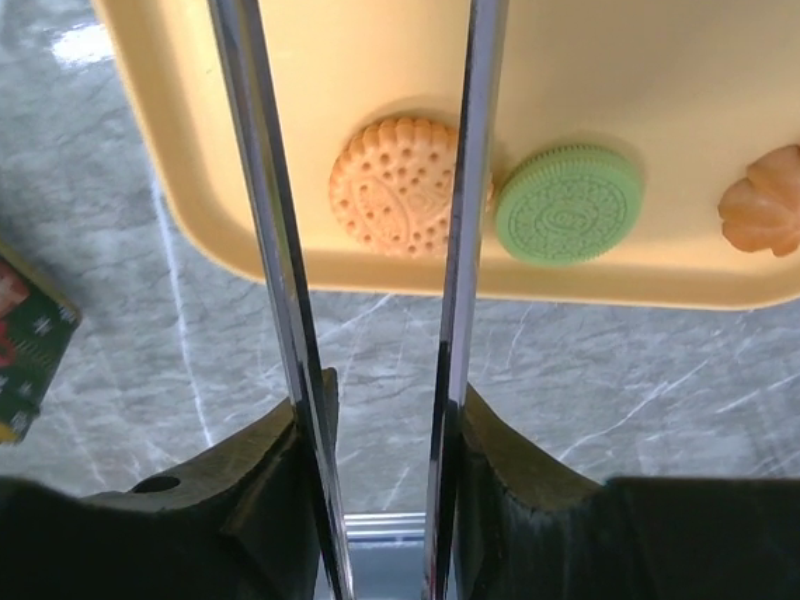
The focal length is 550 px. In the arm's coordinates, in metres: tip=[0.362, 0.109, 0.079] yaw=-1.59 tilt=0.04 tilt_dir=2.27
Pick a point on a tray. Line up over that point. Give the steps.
Tray: pixel (692, 79)
Going straight down, the gripper lands at: (396, 256)
Offset right in the image ≈ 0.077 m
Offset up in the image ≈ 0.055 m
Image right, in the arm's axes = (cos(yaw), sin(yaw)) = (cos(-1.59), sin(-1.59)) = (-0.019, -1.000)
Image up, in the arm's axes = (-sin(yaw), cos(yaw)) = (1.000, -0.019)
Move = offset right × image right + offset up × image up = 0.077 × (-0.019, -1.000) + 0.055 × (1.000, -0.019) = (0.054, -0.078) m
Goal = tip + move = (0.362, 0.109) + (0.054, -0.078) = (0.416, 0.031) m
Length of the move = √(0.054² + (-0.078)²) = 0.095 m
Lined up to begin with (within 0.02 m)? 0.095 ≥ 0.02, so no
